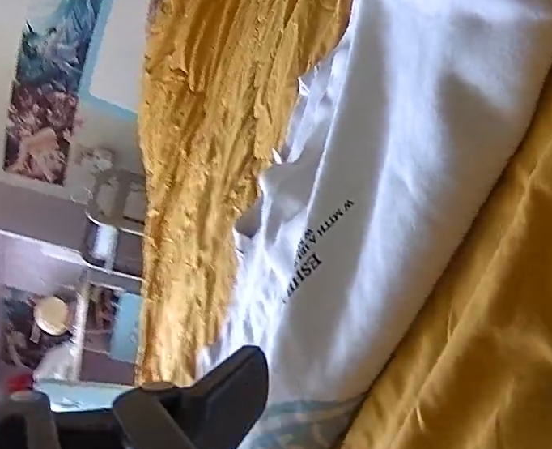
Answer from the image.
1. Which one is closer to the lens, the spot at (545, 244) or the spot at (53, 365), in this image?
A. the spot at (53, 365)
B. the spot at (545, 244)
B. the spot at (545, 244)
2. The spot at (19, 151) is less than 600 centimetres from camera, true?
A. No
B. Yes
B. Yes
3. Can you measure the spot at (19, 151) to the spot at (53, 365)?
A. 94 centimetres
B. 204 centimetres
A. 94 centimetres
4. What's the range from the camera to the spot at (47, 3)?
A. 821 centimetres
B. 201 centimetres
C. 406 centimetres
B. 201 centimetres
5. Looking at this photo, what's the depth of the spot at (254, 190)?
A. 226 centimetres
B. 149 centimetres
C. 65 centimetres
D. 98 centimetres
C. 65 centimetres
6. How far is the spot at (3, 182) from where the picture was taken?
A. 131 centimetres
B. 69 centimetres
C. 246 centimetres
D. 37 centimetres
C. 246 centimetres
